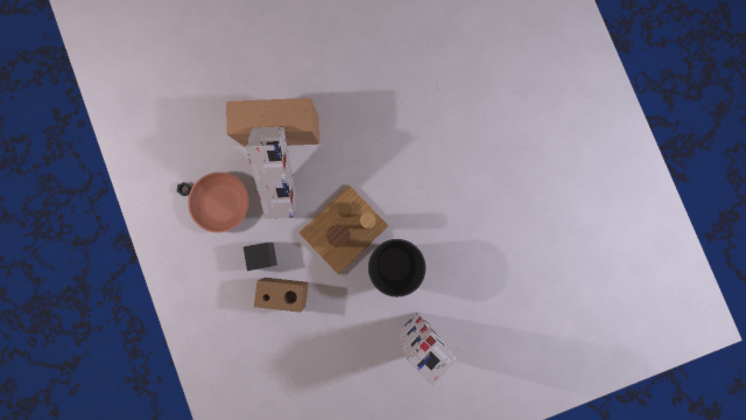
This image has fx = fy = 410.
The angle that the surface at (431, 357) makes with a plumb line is 90 degrees.
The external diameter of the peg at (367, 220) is 1 inch.
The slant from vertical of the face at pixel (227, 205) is 90 degrees.
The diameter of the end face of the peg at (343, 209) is 1 inch.
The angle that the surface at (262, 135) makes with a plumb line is 45 degrees.
